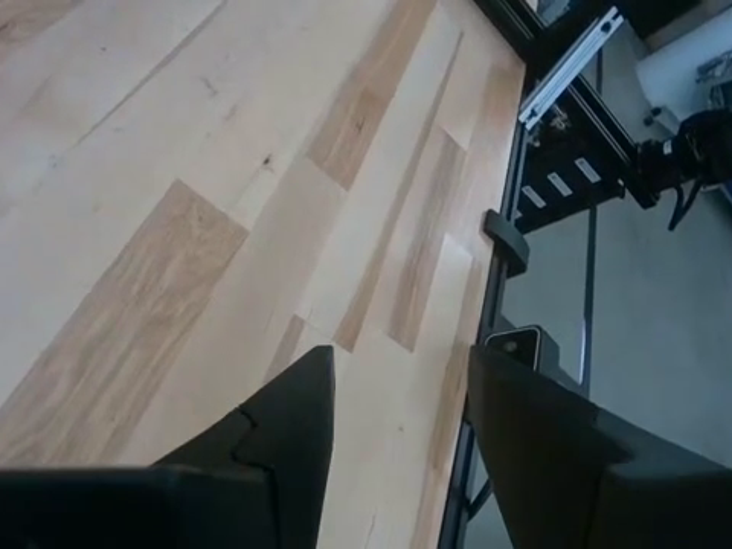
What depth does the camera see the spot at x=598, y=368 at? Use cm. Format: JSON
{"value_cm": 224.2}
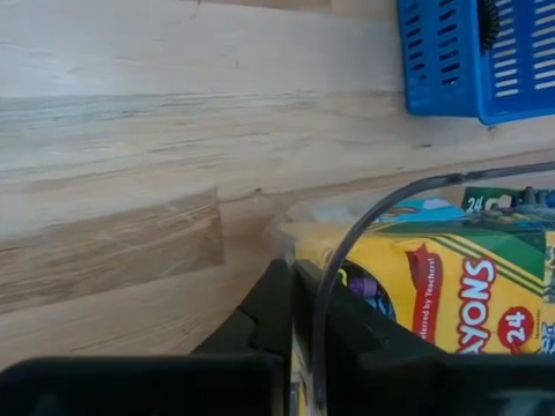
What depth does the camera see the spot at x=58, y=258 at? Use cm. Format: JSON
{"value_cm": 15.7}
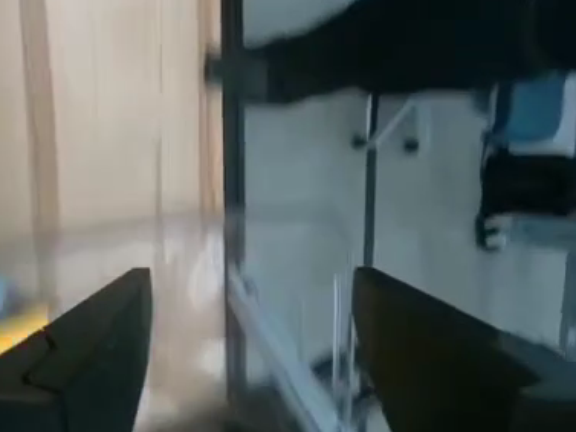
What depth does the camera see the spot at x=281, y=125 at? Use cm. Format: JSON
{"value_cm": 161.3}
